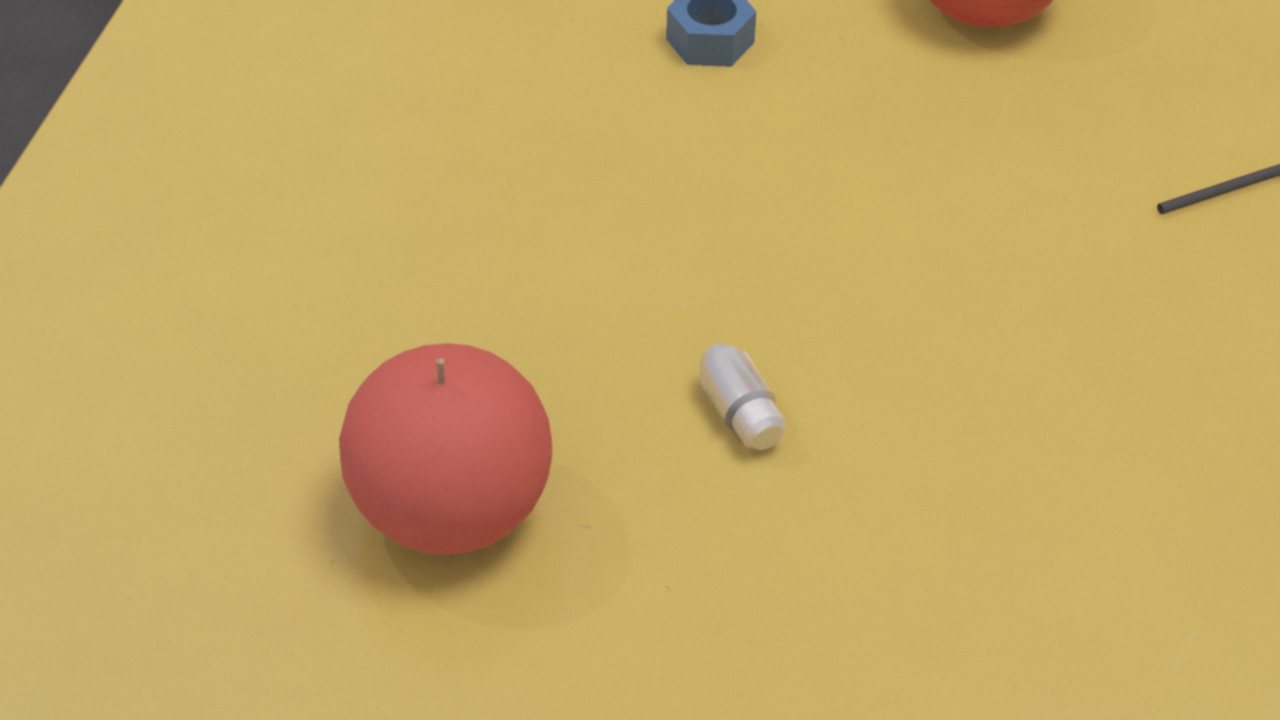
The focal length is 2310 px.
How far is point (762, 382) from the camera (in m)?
0.810
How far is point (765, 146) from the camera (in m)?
0.920
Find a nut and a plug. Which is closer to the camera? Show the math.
Nut: pixel (711, 30), depth ≈ 94.2 cm
Plug: pixel (741, 396), depth ≈ 80.4 cm
Compare the depths: 80.4 < 94.2
Closer to the camera: plug
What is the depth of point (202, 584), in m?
0.769
